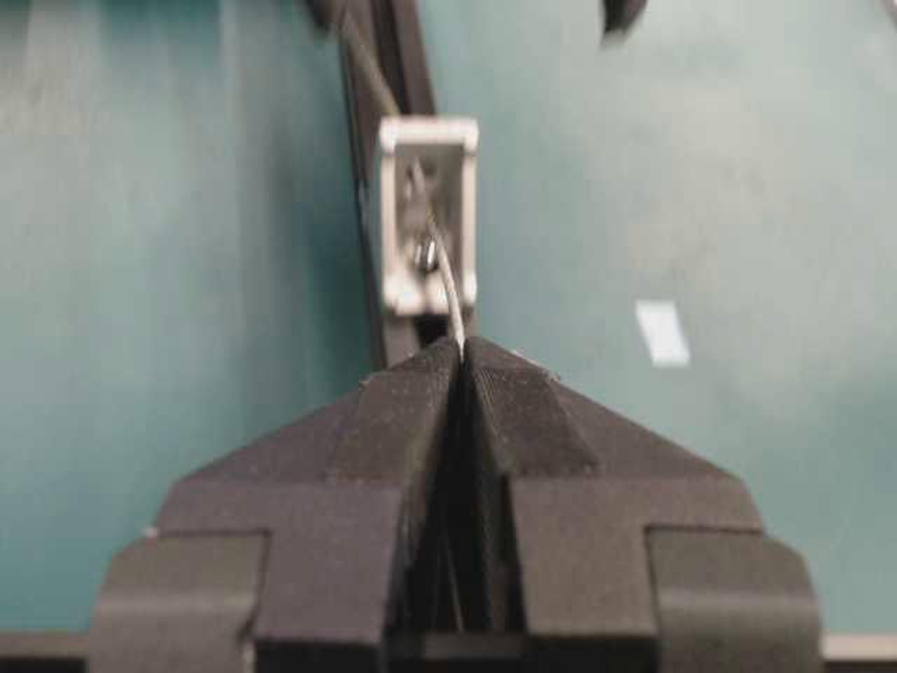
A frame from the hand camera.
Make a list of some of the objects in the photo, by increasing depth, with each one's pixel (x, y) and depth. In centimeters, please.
- silver metal bracket: [444, 147], 17.0 cm
- white paper piece: [663, 334], 22.8 cm

